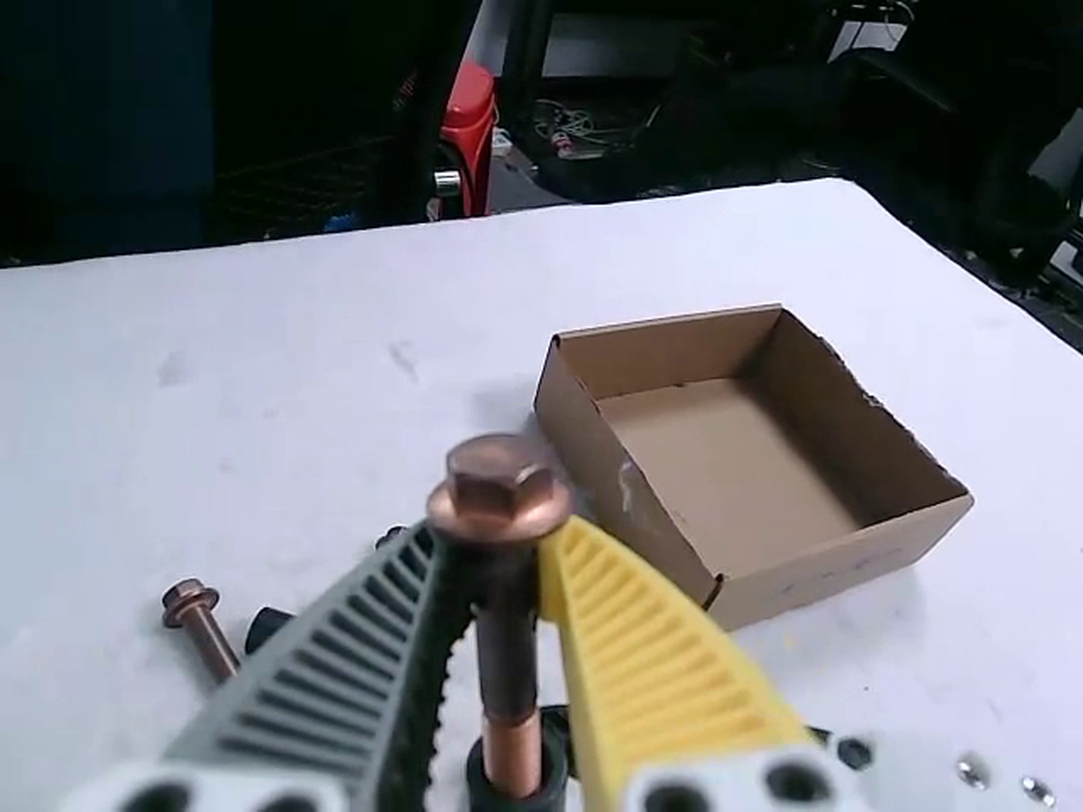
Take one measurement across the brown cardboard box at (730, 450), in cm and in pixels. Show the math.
Real size ≈ 16.5 cm
Edges: (611, 327), (857, 582)
Apparent size = √((857 - 611)² + (582 - 327)²) = 354 px
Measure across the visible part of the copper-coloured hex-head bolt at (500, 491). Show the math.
Real size ≈ 1.7 cm
Edges: (500, 435), (500, 543)
Apparent size = 543 - 435 = 108 px
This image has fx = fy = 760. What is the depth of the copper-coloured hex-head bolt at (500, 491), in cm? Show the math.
Distance from the camera = focal length × real size / apparent size = 760 × 1.7 / 108 = 12.0 cm
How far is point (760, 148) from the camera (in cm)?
164.0
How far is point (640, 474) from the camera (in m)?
0.319
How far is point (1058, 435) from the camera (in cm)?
48.9
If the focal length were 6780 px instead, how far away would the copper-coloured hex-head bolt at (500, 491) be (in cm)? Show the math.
Distance from the camera = focal length × real size / apparent size = 6780 × 1.7 / 108 = 106.7 cm
